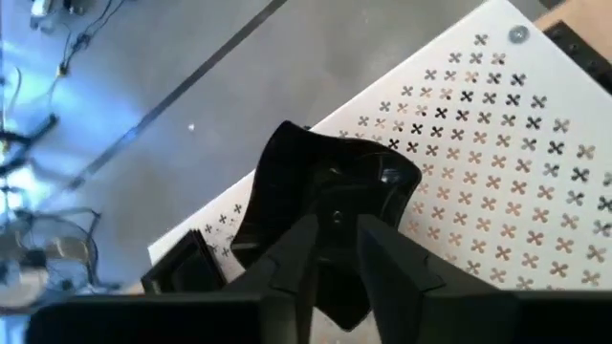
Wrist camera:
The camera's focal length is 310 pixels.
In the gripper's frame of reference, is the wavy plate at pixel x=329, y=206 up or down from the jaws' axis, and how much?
down by 2.1 centimeters
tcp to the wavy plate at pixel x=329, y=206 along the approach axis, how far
5.4 centimeters
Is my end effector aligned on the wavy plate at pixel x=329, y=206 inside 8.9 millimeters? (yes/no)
no
